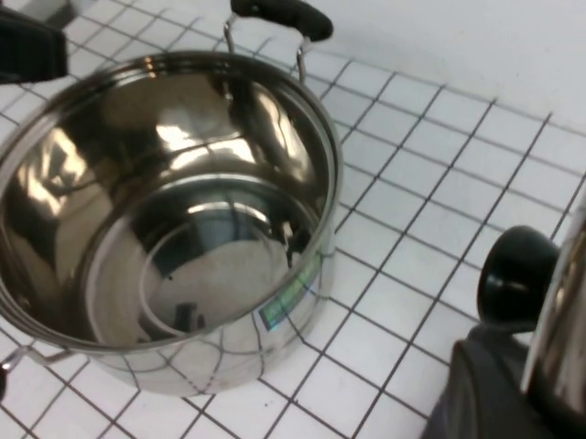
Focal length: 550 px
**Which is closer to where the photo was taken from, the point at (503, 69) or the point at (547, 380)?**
the point at (547, 380)

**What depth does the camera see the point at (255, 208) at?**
approx. 463 millimeters

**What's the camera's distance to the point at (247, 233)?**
approx. 461 millimeters

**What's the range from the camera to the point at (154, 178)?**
approx. 452 millimeters

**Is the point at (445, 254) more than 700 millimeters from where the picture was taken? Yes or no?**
no

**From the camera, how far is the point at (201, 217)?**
approx. 473 millimeters

